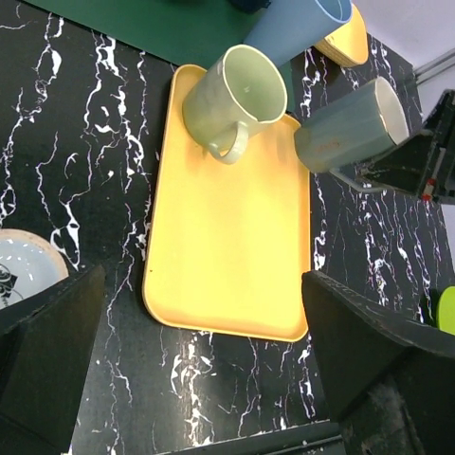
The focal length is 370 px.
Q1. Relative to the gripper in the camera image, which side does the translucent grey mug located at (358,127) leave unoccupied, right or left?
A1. left

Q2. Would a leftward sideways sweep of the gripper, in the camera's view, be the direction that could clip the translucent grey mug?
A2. no

